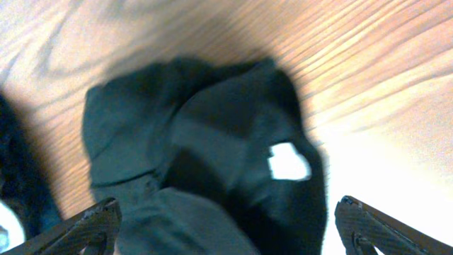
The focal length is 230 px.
Input: How should the gripper move laterally to line up with the black fabric at (x=24, y=190): to the right or to the left?
Output: left
Input: In the picture, is the small white tag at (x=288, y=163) further left or further right than the black garment at (x=186, y=120)?
Output: right
Input: To reach the black garment at (x=186, y=120) in this image, which way should the small white tag go vertically?
Output: up
Input: Ignoring horizontal offset, is the black garment at (x=186, y=120) down or up from the black fabric at (x=24, y=190) in the frame?
Output: up
